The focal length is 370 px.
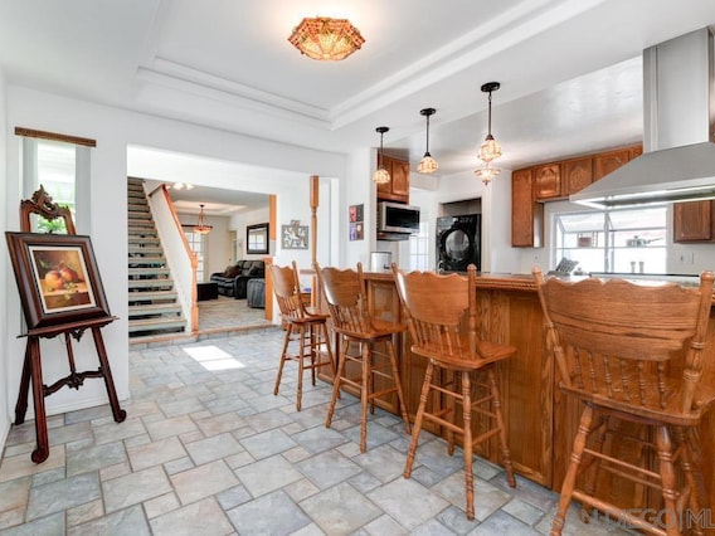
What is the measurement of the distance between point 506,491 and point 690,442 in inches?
32.2

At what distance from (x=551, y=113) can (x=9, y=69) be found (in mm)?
4240

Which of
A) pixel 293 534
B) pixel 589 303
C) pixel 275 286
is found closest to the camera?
pixel 589 303

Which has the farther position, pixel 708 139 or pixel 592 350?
pixel 708 139

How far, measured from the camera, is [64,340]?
269 centimetres

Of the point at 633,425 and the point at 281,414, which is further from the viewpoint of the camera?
the point at 281,414

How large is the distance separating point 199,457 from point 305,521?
0.85 metres

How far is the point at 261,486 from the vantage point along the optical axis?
1.85m

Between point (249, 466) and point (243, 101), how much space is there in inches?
109

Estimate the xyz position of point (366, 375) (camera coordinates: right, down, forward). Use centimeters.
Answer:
(5, 68, 233)

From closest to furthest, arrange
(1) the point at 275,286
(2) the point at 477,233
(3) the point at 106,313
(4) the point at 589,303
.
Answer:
(4) the point at 589,303, (3) the point at 106,313, (1) the point at 275,286, (2) the point at 477,233

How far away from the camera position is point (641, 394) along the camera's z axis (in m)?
1.23

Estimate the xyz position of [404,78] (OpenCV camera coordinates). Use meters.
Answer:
(0.35, -1.43, 2.80)

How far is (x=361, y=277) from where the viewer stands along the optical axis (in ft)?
7.61

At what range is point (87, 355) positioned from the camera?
280cm

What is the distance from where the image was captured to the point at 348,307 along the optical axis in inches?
95.9

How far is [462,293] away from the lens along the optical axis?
1.72m

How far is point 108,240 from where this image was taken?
9.36 feet

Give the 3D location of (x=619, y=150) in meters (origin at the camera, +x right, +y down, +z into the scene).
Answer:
(3.11, -1.40, 4.56)

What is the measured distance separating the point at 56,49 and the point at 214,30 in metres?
0.92

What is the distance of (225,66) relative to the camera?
2.69 m

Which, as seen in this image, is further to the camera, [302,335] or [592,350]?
[302,335]

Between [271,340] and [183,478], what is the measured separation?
3.36m
